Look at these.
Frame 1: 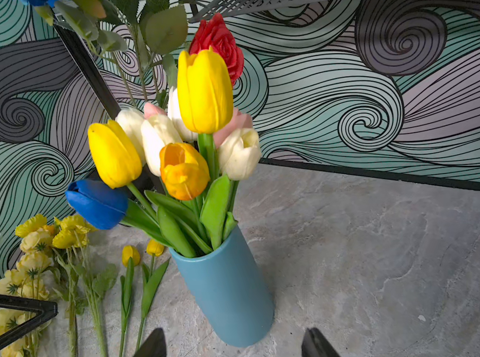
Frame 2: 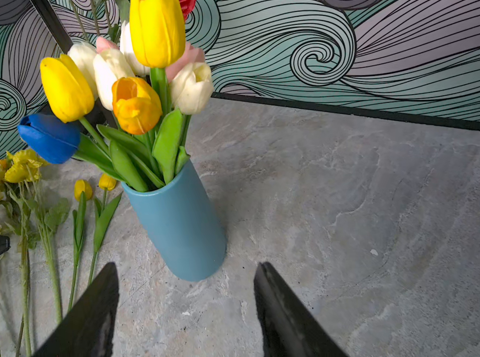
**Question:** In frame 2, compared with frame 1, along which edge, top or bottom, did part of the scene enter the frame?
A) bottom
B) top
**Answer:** A

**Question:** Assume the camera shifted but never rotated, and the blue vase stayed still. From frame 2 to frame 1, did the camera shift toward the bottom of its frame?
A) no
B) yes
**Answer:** A

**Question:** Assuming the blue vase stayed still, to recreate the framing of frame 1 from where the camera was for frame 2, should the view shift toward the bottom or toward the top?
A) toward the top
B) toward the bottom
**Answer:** A

